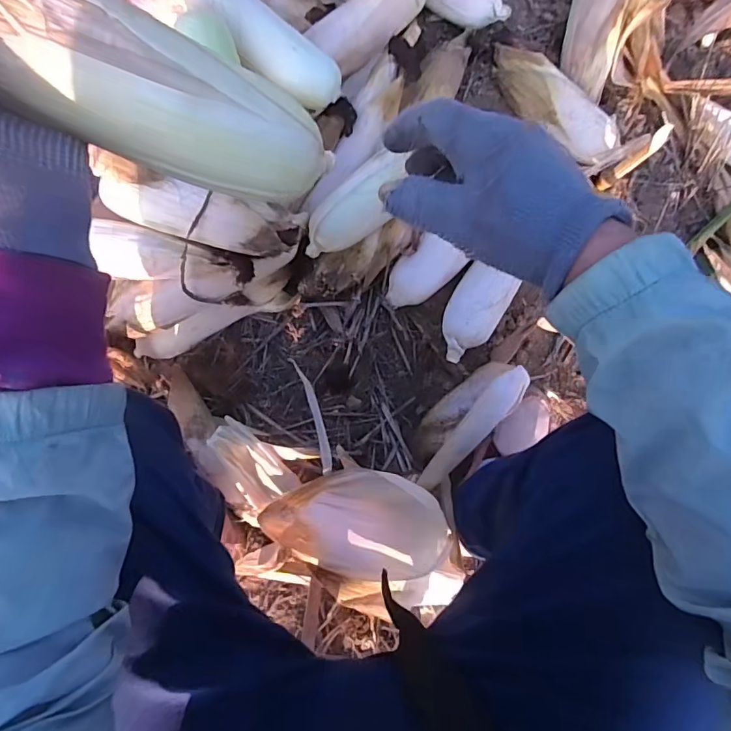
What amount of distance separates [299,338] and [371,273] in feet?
0.425

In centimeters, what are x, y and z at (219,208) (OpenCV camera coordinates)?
(-14.1, -15.2, 45.3)

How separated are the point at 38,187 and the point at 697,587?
1.019ft

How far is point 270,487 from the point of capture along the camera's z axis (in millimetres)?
598

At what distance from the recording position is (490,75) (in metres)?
0.662

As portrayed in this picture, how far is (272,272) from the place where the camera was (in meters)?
0.582

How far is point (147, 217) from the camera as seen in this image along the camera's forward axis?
487mm

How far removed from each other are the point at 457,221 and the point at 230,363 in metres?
0.477

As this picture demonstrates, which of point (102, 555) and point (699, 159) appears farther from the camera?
point (699, 159)

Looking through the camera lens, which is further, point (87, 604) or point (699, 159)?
point (699, 159)

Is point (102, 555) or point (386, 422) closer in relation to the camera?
point (102, 555)

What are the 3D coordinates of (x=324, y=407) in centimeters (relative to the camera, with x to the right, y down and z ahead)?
(-5.6, 5.8, 64.1)

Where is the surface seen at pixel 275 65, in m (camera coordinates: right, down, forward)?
(-0.098, -0.327, 0.510)

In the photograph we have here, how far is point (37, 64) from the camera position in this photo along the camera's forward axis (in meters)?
0.181

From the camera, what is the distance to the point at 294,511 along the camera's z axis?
1.875 feet

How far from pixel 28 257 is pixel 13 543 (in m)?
0.106

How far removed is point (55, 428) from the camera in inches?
7.18

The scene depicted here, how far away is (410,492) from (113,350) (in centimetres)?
37.7

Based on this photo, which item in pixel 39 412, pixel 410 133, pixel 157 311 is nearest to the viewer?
pixel 39 412

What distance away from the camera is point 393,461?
2.000 ft

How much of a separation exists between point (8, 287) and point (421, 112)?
21.1cm

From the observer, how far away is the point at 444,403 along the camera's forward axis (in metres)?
0.628

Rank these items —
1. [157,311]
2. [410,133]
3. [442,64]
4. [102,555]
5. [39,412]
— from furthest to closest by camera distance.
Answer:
[442,64] > [157,311] > [410,133] > [102,555] > [39,412]
